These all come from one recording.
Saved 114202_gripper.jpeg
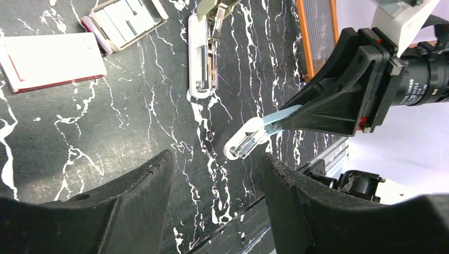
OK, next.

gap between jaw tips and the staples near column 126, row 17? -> approximately 17.6 cm
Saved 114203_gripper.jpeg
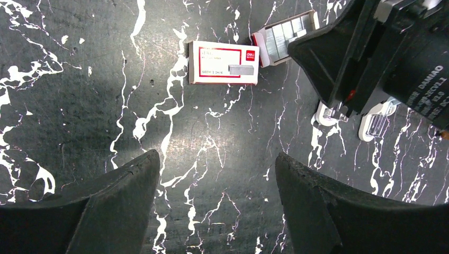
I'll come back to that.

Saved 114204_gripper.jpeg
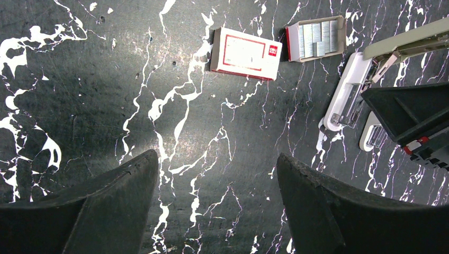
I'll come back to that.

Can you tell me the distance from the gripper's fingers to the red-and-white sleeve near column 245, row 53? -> approximately 11.4 cm
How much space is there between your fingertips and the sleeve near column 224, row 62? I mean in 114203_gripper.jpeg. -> approximately 10.5 cm
